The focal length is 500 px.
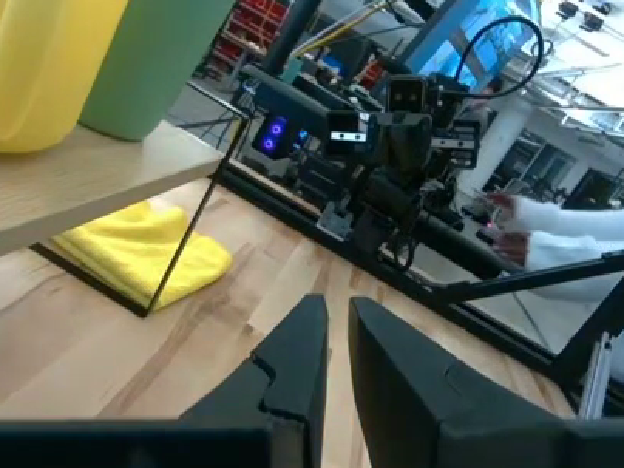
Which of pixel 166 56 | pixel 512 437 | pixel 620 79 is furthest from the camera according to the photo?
pixel 620 79

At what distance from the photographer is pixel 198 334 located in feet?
1.350

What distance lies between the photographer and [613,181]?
4.554 m

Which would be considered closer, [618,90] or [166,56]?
[166,56]

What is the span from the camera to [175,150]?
308 mm

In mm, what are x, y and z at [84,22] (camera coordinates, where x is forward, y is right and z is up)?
(177, -83, 77)

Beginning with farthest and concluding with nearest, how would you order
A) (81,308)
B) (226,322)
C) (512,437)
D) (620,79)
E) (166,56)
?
(620,79)
(226,322)
(81,308)
(166,56)
(512,437)

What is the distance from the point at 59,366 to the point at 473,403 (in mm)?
306

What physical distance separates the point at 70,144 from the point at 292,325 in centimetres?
19.2

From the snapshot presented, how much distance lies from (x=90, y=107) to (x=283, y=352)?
0.226 meters

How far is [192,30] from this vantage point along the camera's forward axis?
0.253 metres

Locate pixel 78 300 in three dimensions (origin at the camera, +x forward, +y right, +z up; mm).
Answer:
(364, -174, -49)

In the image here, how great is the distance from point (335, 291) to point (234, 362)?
24.6 centimetres

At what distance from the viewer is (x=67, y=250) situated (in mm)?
402

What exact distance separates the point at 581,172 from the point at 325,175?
14.734 ft

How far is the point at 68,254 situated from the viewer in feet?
1.318

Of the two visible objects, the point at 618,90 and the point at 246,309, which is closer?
the point at 246,309

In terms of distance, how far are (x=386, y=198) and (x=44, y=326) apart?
0.532m

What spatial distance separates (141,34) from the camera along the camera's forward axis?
0.241 meters

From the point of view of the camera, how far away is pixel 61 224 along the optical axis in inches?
7.26

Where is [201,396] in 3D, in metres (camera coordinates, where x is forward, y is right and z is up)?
(0.348, -0.078, -0.114)

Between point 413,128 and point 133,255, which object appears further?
point 413,128

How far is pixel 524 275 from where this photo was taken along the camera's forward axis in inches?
32.00
